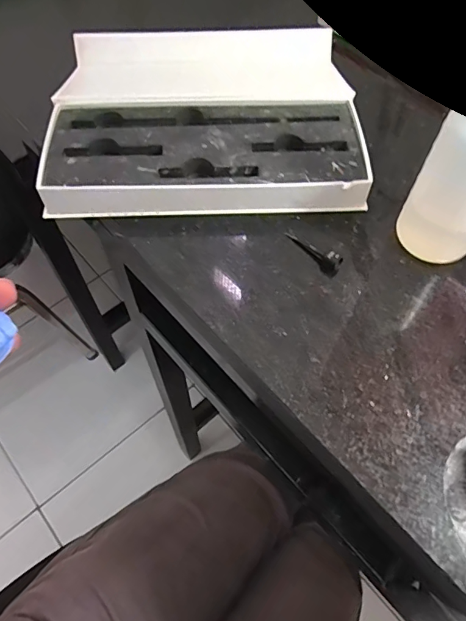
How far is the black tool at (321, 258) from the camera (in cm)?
28.0
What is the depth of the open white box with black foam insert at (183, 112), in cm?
33.3
